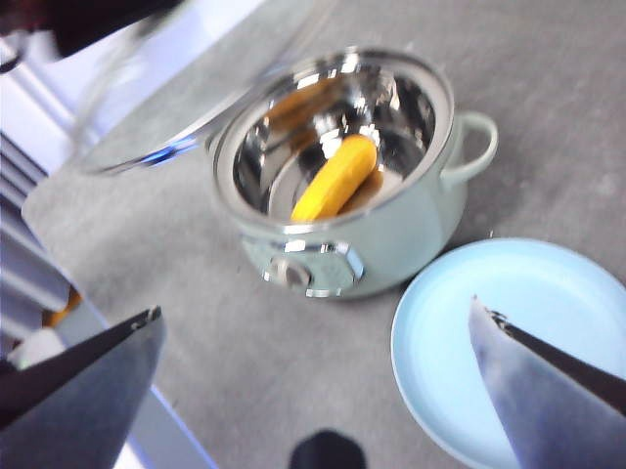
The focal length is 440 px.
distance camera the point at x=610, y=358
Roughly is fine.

14in

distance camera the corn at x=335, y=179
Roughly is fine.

17in

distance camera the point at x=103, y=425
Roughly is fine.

4in

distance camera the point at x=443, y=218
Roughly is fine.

16in

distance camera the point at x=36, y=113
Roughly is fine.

52in

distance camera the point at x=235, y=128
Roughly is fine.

19in

